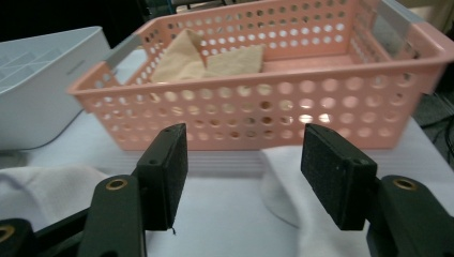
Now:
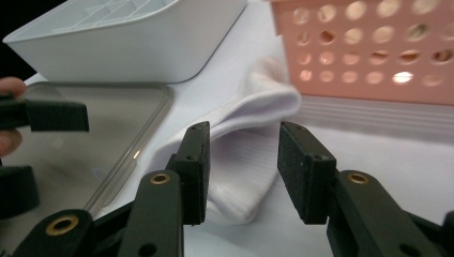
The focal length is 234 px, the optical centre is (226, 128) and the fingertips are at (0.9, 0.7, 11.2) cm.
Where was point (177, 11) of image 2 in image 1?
[23, 91]
